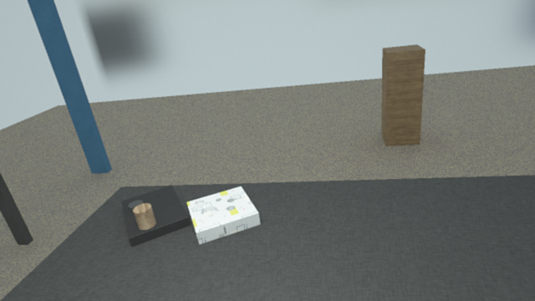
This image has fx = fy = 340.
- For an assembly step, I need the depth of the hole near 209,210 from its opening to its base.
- 1 cm
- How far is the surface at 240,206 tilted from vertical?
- 90 deg
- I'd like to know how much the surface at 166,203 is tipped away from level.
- 0 deg
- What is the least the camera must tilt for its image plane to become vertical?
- 24 deg
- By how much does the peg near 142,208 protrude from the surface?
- 4 cm
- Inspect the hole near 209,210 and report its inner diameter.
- 4 cm
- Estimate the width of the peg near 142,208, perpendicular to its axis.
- 4 cm
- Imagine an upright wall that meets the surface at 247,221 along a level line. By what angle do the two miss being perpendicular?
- 89 deg
